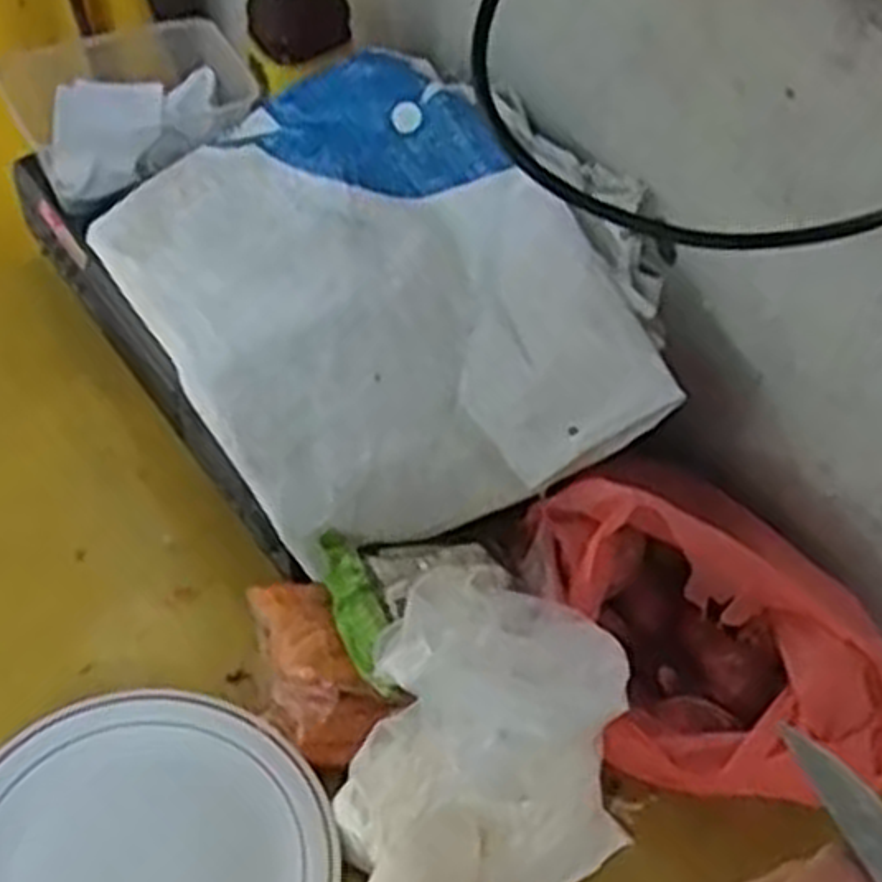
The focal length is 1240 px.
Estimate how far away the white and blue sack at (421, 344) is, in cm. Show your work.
Opposite edges: (274, 98), (532, 500)
Actual size ≈ 31.4 cm
Size in the image = √((532 - 274)² + (500 - 98)²) = 478 px
Depth = focal length × actual size / size in the image = 1240 × 31.4 / 478 = 81.5 cm
